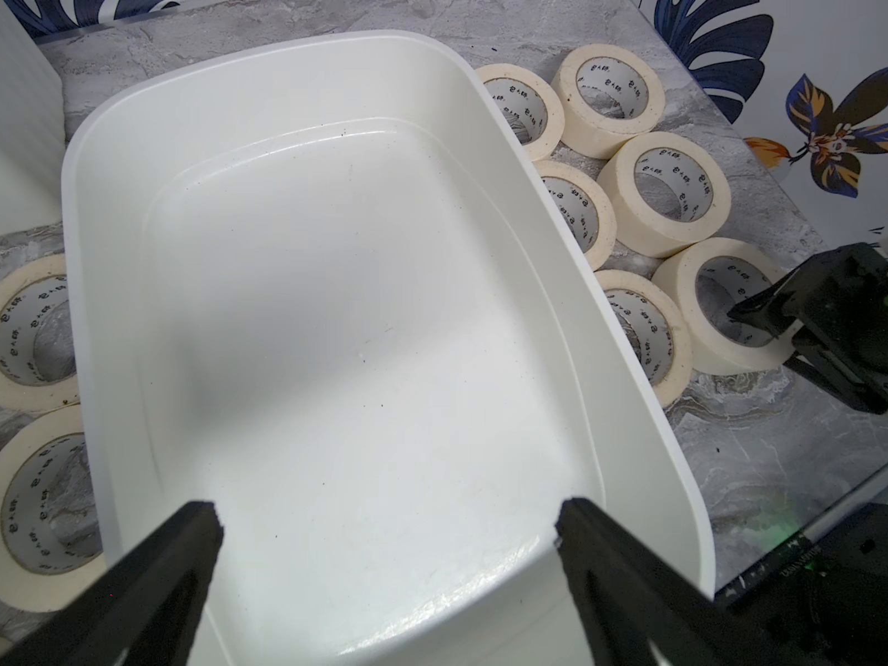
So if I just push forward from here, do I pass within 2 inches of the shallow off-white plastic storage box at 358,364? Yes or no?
no

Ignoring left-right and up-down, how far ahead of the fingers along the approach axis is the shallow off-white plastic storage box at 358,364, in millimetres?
~204 millimetres

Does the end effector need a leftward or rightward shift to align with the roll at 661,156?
right

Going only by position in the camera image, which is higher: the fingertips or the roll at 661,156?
the roll at 661,156

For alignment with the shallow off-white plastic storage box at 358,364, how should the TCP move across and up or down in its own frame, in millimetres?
left by 26 millimetres, then down by 93 millimetres

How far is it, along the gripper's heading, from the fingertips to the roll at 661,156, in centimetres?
~34.6 centimetres

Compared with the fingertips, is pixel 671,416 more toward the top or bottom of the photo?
top

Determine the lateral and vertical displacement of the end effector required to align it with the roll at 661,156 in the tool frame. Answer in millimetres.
right by 280 millimetres, then up by 49 millimetres

